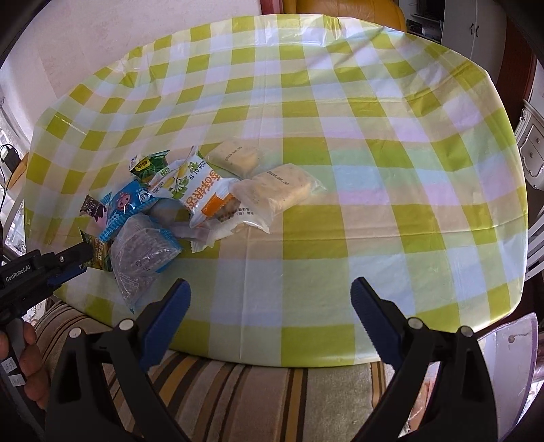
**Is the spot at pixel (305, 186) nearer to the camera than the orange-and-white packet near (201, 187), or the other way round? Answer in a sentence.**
Pretty sure it's the orange-and-white packet near (201, 187).

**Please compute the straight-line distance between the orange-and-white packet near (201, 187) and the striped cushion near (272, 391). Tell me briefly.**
About 16.4 cm, straight-line.

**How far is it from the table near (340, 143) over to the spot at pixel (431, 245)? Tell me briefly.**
Roughly 16.5 cm.

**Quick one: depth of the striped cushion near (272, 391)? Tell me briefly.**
About 10.9 cm.

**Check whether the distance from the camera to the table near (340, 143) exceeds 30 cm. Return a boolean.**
false

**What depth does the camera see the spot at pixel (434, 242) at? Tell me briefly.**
Around 16.2 cm.

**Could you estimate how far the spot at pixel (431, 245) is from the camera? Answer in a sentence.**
The camera is 16.2 cm from the spot at pixel (431, 245).

